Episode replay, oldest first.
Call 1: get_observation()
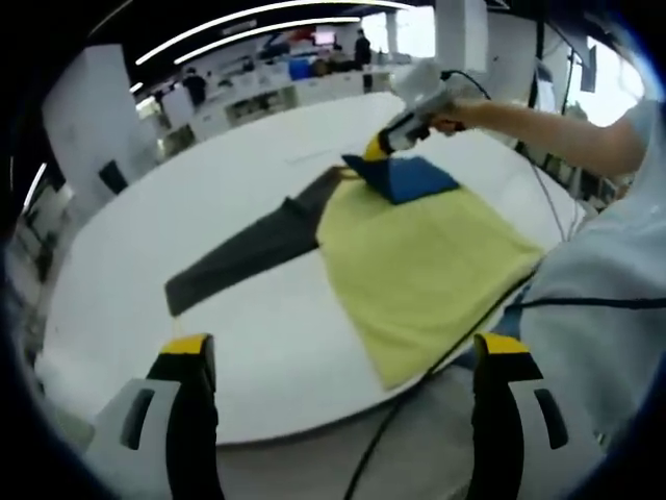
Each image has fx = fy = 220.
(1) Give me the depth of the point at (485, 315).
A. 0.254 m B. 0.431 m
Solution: A
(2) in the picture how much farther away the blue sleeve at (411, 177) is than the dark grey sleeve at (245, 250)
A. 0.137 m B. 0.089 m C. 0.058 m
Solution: B
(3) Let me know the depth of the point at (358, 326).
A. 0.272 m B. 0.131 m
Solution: A
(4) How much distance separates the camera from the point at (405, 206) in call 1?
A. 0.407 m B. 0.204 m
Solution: A
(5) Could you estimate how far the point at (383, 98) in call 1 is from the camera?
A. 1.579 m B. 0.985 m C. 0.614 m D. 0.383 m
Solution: B
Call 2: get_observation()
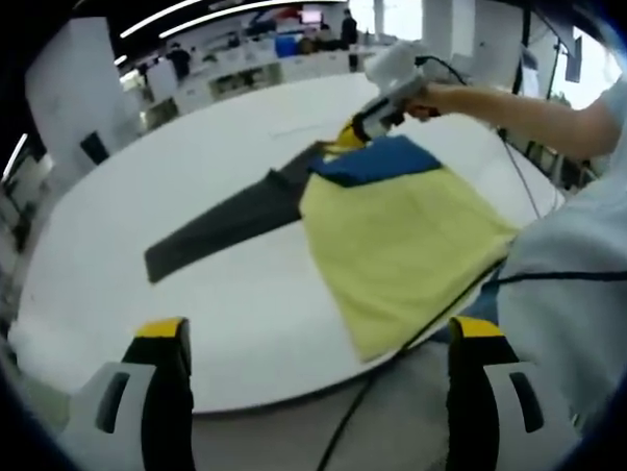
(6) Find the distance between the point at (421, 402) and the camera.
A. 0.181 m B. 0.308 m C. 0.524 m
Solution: A
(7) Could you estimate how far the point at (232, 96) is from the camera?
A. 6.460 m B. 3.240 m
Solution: B
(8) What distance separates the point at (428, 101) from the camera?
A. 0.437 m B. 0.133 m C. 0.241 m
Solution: C
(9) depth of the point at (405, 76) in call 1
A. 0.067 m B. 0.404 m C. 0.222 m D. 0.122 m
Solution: C
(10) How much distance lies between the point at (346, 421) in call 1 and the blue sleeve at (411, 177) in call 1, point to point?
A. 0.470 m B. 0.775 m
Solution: A
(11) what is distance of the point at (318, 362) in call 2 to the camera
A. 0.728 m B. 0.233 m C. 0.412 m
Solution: B
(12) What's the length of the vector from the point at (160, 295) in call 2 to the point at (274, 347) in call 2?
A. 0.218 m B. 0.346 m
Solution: A
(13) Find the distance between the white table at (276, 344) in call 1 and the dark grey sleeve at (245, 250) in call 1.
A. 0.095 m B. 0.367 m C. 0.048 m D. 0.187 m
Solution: D
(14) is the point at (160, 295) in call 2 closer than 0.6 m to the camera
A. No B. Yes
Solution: B
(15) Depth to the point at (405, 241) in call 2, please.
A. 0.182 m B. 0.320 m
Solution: B
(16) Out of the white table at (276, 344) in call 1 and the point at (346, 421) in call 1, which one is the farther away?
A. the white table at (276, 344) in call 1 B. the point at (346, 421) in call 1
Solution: A
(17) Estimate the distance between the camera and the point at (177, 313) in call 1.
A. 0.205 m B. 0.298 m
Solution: B
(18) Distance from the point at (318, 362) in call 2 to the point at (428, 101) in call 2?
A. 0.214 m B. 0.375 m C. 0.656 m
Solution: B
